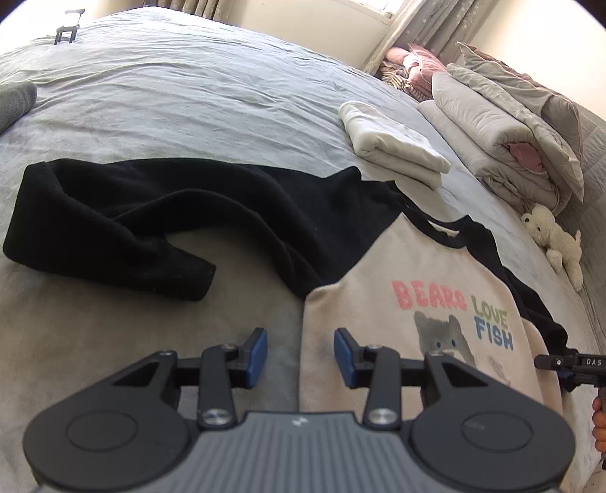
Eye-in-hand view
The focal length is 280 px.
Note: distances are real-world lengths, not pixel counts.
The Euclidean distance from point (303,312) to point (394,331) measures 70 mm.
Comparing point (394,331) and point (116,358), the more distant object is point (394,331).
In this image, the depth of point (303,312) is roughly 182 mm.
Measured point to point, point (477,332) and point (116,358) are 308 mm apart.
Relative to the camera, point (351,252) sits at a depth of 231 mm.
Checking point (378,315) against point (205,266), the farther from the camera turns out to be point (378,315).
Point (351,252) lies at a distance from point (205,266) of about 122 mm.
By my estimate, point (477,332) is 247 mm from the camera.
